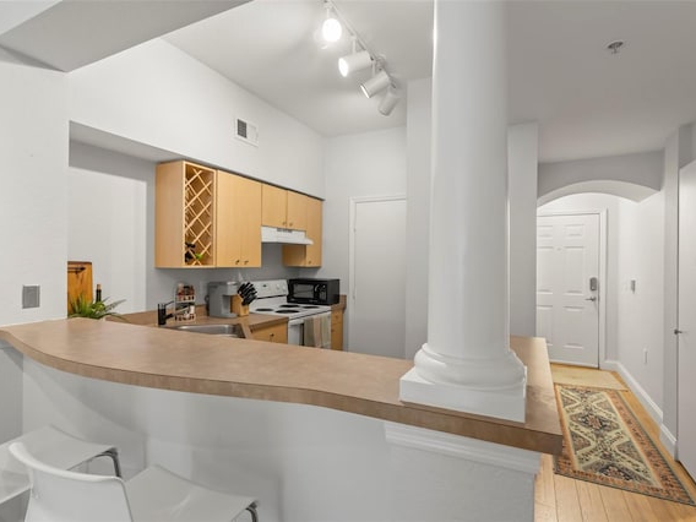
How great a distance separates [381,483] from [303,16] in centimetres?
243

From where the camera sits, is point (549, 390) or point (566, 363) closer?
point (549, 390)

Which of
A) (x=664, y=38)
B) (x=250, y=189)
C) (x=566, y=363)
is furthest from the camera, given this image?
(x=566, y=363)

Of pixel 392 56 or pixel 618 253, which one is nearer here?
pixel 392 56

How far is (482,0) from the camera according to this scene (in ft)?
3.01

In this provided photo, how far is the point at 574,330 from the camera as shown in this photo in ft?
16.8

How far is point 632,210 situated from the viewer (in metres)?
4.37

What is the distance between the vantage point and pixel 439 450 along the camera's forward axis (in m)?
0.86

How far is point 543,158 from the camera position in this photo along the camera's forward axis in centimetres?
388

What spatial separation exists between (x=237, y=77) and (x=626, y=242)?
466cm

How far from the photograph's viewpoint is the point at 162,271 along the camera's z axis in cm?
303

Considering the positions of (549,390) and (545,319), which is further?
(545,319)

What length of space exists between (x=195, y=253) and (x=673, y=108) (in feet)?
11.7

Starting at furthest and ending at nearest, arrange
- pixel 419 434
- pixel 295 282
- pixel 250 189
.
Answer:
pixel 295 282
pixel 250 189
pixel 419 434

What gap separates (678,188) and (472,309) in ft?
10.4

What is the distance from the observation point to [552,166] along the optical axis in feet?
13.2

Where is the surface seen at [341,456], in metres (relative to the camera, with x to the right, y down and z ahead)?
(-0.02, 0.56, 1.09)

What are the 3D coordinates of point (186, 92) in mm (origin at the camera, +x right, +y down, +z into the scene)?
(-1163, -1215, 2764)

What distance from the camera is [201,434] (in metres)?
1.30

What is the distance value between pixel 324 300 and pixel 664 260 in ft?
10.1

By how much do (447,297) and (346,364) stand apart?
44 cm

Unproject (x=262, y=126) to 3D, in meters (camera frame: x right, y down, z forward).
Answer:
(-0.78, -1.23, 3.51)

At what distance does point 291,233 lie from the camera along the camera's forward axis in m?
3.97
